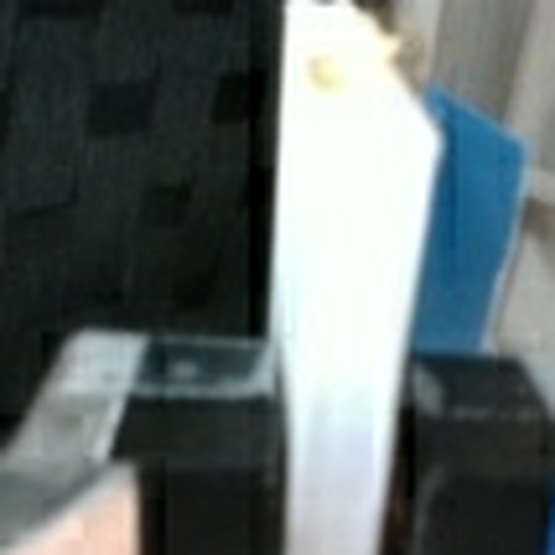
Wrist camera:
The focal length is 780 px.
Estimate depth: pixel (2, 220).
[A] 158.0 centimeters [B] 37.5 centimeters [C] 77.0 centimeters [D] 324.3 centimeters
B
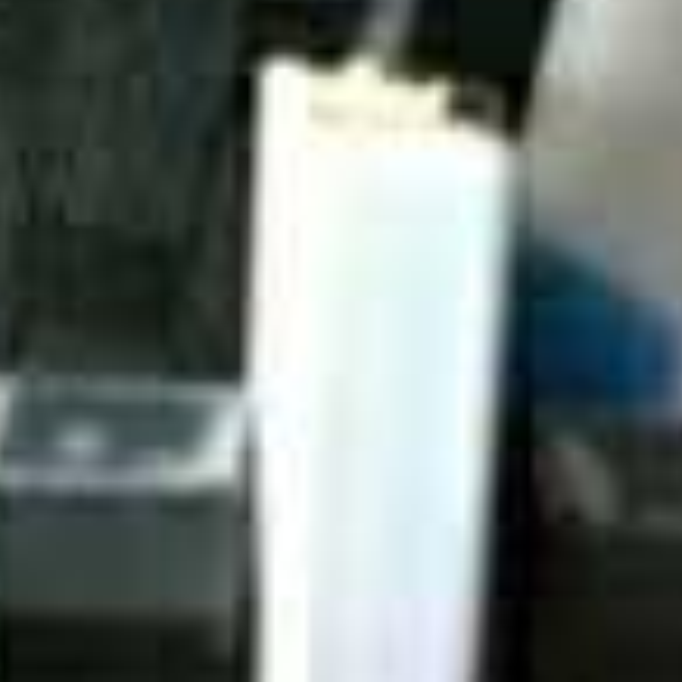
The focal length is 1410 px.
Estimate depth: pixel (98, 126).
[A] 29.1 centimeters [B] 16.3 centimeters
A
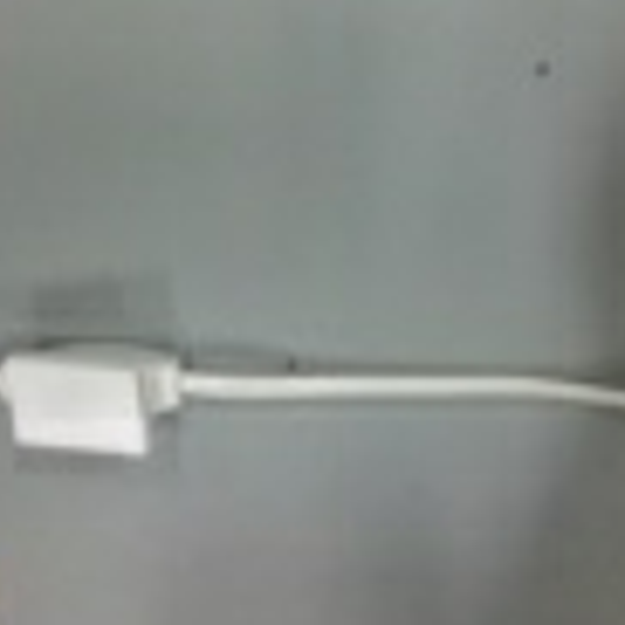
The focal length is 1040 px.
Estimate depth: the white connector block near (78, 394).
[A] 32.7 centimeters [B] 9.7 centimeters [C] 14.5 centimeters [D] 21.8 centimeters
A
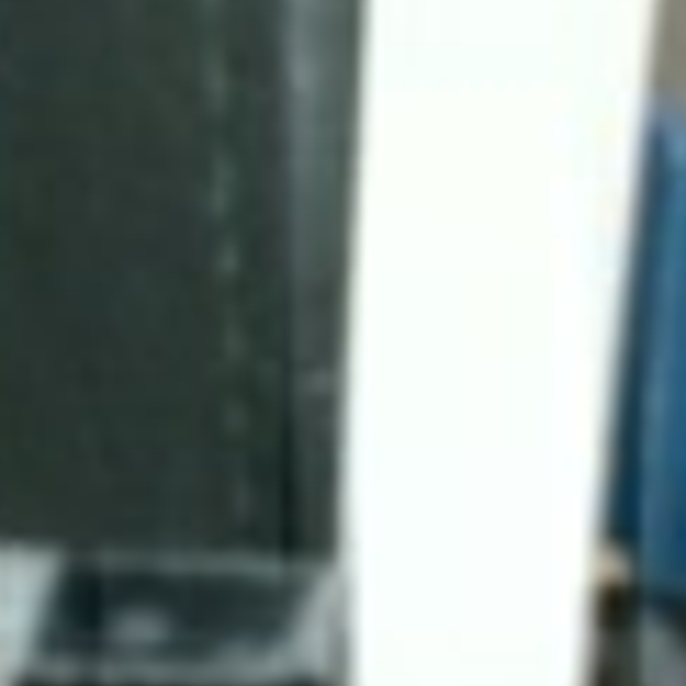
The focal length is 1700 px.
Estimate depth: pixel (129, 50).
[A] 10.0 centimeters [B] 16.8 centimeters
B
